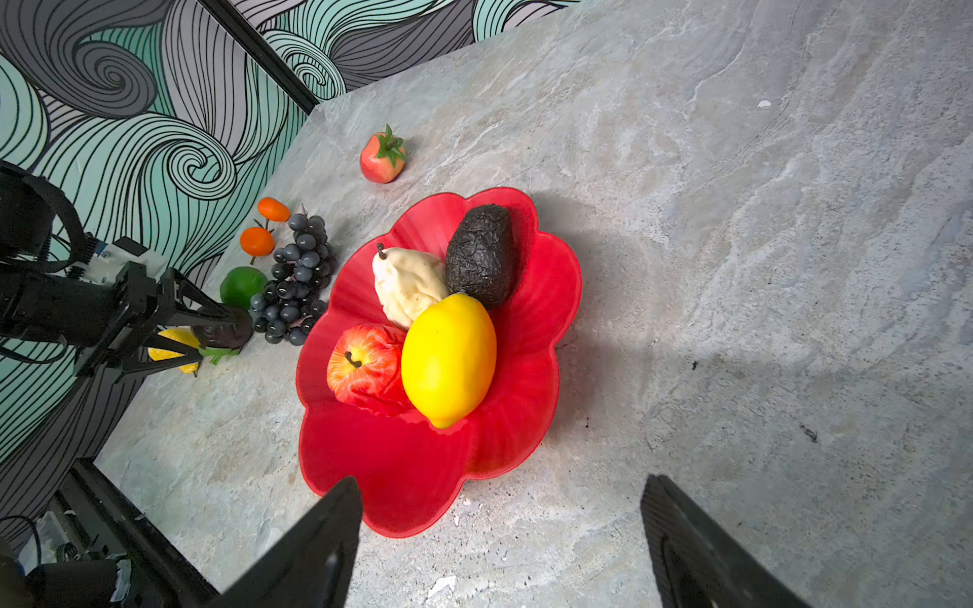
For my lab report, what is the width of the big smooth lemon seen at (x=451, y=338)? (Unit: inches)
3.0 in.
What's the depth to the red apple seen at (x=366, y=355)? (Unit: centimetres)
25.3 cm.
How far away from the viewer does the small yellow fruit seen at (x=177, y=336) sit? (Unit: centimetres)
41.3 cm.
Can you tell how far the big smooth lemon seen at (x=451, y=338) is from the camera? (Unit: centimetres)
23.3 cm.
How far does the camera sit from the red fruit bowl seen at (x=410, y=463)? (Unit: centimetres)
24.9 cm.
